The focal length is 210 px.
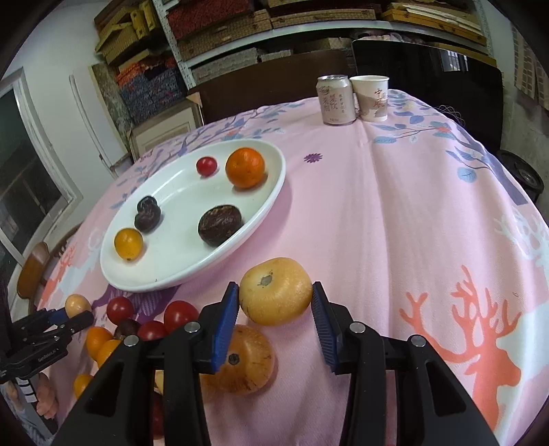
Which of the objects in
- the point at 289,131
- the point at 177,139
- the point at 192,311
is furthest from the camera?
the point at 177,139

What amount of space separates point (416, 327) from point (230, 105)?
122.2 cm

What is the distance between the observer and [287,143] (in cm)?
32.0

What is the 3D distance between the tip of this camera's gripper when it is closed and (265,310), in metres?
0.025

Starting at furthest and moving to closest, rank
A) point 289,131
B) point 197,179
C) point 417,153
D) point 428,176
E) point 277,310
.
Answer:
point 289,131 > point 197,179 > point 417,153 > point 428,176 > point 277,310

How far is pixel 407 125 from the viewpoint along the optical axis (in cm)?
26.7

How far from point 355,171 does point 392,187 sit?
0.052 m

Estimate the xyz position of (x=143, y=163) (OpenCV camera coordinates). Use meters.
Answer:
(-0.398, -0.212, 0.518)

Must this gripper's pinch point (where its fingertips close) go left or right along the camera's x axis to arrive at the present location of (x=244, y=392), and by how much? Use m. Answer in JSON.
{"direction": "left", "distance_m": 0.018}

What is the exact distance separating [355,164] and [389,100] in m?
0.329

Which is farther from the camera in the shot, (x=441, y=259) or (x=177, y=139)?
(x=177, y=139)

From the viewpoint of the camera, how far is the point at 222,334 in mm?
78

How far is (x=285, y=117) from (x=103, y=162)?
1.359m

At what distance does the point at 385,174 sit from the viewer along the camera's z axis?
202 mm

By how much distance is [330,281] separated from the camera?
14.4 cm

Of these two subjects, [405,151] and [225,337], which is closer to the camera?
[225,337]

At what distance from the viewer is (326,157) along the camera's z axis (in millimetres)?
260

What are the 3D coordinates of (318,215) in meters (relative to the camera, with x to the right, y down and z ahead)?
(0.040, -0.017, 0.192)

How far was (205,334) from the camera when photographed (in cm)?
7.3

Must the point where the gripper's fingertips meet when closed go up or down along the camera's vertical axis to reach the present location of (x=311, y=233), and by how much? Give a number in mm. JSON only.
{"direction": "up", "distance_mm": 37}

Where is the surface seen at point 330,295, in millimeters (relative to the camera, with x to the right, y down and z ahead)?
(37, 42, 137)

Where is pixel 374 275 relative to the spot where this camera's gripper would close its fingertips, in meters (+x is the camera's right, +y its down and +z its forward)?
(0.068, -0.007, 0.006)

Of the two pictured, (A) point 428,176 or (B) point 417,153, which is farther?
(B) point 417,153

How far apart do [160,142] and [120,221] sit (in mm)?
1175

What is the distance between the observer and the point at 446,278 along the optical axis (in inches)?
4.25

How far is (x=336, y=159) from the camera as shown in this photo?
0.829ft

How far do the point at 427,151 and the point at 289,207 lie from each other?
197 millimetres
